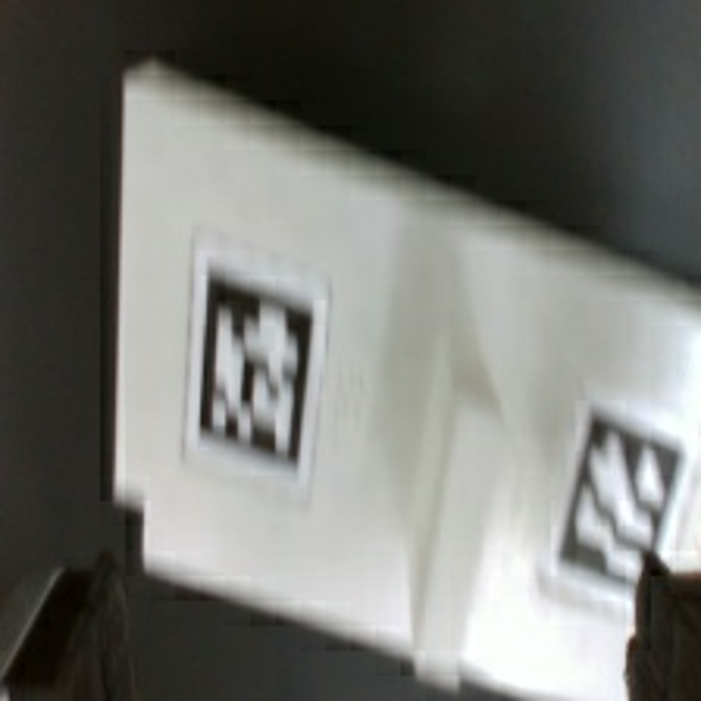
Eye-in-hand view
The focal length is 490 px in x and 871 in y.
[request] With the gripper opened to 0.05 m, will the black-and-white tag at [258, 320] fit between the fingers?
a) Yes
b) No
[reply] a
